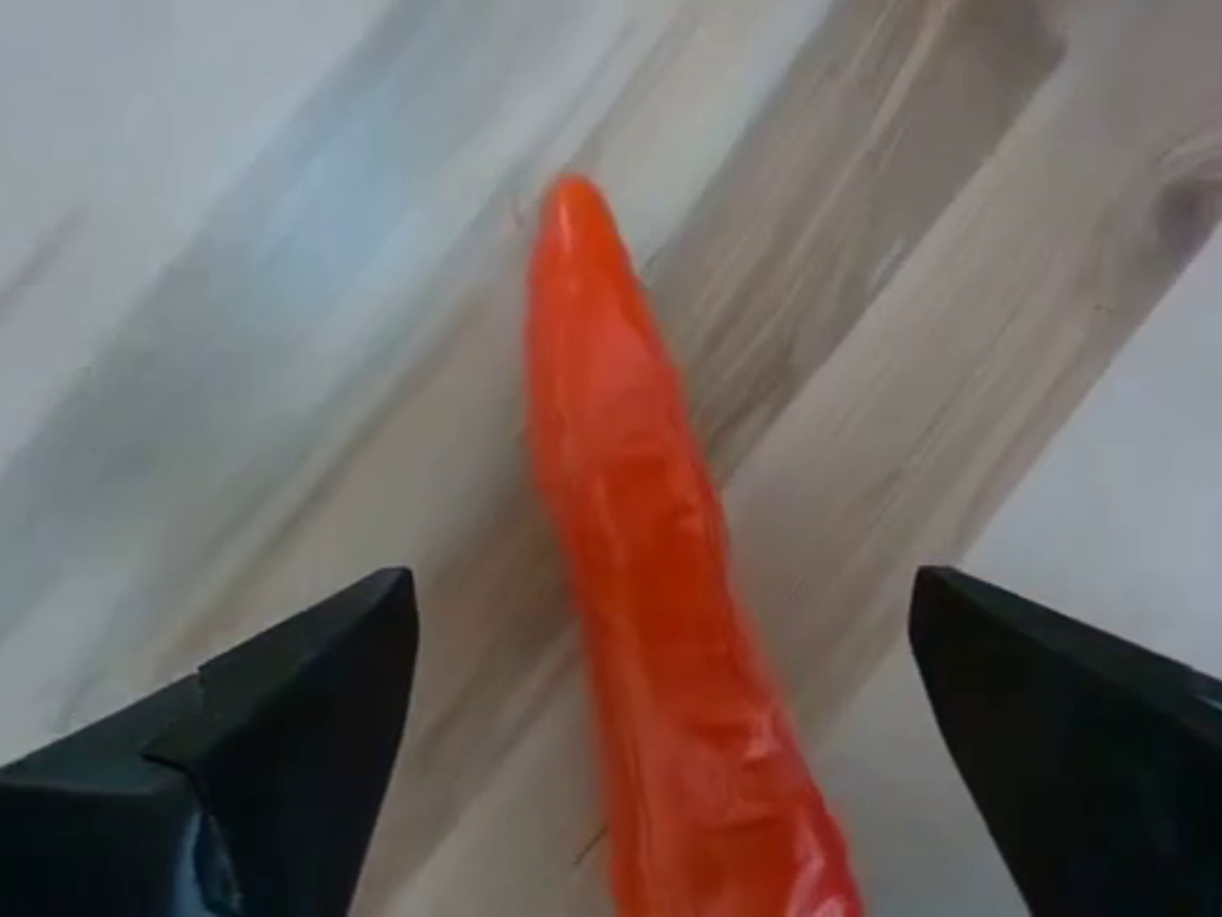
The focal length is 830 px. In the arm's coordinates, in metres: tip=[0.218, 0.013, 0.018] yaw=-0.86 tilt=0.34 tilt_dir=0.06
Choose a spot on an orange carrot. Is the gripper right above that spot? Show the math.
Orange carrot: pixel (655, 612)
Spot straight below the gripper: (645, 594)
Offset right in the picture ≈ 0.002 m
Offset up in the picture ≈ -0.003 m
Picture right, in the arm's axes = (cos(yaw), sin(yaw)) = (cos(-0.86), sin(-0.86)) = (0.652, -0.758)
Picture up, in the arm's axes = (-sin(yaw), cos(yaw)) = (0.758, 0.652)
Move = offset right · picture right + offset up · picture up = 0.002 · (0.652, -0.758) + (-0.003) · (0.758, 0.652) = (-0.001, -0.003) m
Goal = tip + move = (0.218, 0.013) + (-0.001, -0.003) = (0.217, 0.010) m
Length of the move = √((-0.001)² + (-0.003)²) = 0.003 m
Lined up (within 0.02 m)? 0.003 < 0.02, so yes
